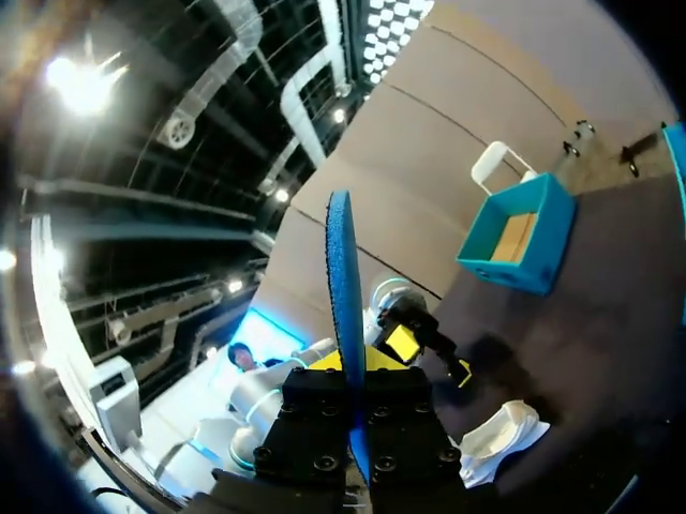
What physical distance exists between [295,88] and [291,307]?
14.637 ft

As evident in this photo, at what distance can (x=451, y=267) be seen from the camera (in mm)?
1855

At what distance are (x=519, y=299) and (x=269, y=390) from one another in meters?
0.71

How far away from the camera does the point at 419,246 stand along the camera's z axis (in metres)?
1.83

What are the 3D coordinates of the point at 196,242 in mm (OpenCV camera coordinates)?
(-3690, -477, 4192)

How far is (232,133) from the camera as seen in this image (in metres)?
3.34

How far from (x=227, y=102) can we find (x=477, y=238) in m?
4.27

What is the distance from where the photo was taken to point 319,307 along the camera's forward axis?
2.11 m

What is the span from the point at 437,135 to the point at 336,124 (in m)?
4.71

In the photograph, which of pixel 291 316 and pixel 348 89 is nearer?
pixel 291 316

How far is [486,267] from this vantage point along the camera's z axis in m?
0.59

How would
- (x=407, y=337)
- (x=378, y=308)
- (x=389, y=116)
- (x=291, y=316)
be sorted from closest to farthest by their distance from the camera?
(x=407, y=337), (x=378, y=308), (x=389, y=116), (x=291, y=316)

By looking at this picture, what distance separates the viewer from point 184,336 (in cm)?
431.0

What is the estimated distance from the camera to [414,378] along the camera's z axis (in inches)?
3.14

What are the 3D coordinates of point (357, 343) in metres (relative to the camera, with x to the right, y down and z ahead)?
(0.000, 0.029, 0.080)

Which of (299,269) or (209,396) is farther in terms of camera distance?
(209,396)

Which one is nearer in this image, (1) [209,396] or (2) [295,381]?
(2) [295,381]

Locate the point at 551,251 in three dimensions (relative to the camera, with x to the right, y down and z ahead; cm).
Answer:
(48.4, -3.1, 41.1)

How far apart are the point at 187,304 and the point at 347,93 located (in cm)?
675.9

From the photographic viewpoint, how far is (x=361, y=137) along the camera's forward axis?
176.2 cm

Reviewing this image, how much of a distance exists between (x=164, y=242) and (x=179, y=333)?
238.5 centimetres

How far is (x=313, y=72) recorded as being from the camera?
357.0 cm

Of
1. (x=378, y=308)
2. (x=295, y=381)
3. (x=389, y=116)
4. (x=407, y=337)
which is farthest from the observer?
(x=389, y=116)
